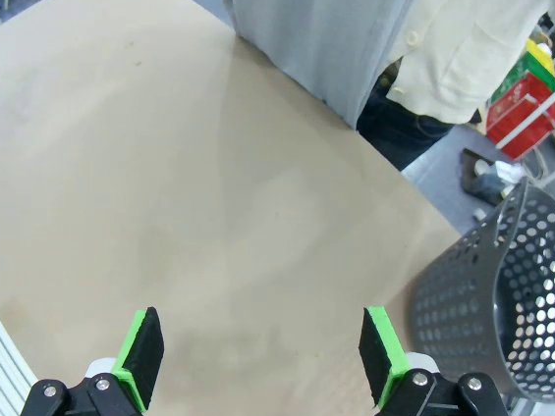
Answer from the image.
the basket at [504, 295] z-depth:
47.3 centimetres
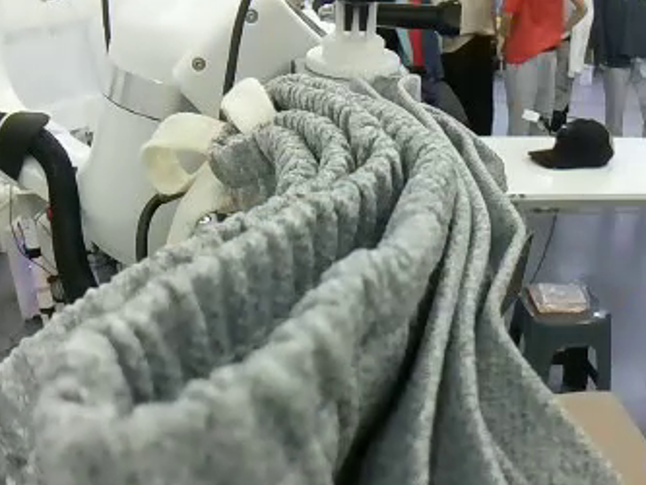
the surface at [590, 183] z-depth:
172.3 centimetres
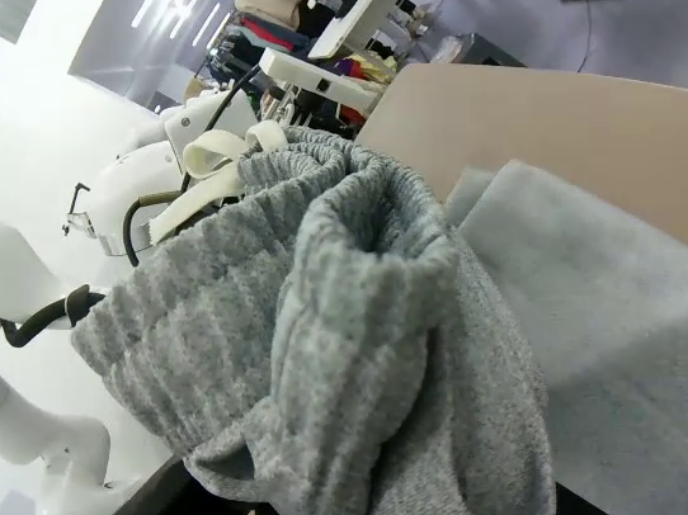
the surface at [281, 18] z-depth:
338.6 centimetres
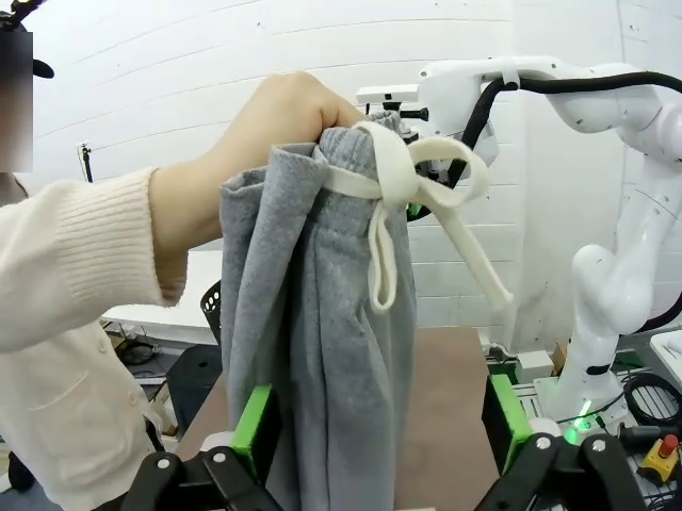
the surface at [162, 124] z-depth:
177.4 centimetres
